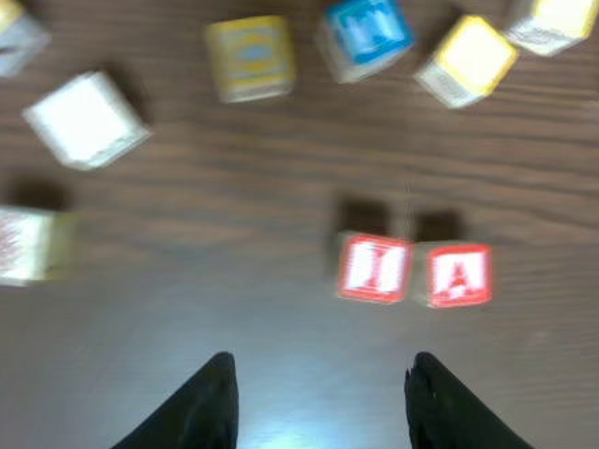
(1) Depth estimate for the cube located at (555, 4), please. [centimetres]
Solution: 22.3 cm
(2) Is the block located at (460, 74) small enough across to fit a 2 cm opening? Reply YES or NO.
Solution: NO
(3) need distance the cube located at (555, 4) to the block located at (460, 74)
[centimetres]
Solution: 6.3 cm
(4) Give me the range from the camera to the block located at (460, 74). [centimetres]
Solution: 21.7 cm
